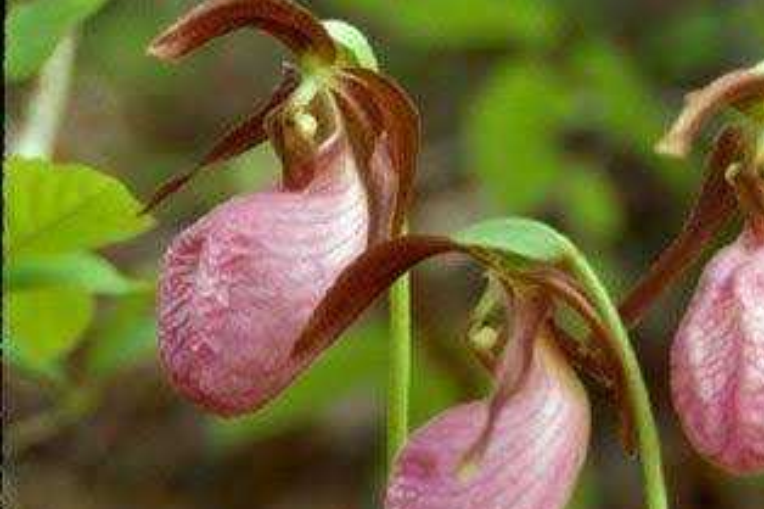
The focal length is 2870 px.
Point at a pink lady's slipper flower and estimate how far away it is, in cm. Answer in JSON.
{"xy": [290, 220], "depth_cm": 51.0}
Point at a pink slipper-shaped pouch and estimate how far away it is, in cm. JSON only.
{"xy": [485, 495], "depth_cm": 49.2}
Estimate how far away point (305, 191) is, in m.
0.517
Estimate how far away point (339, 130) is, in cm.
51.8
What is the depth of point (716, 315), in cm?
49.0
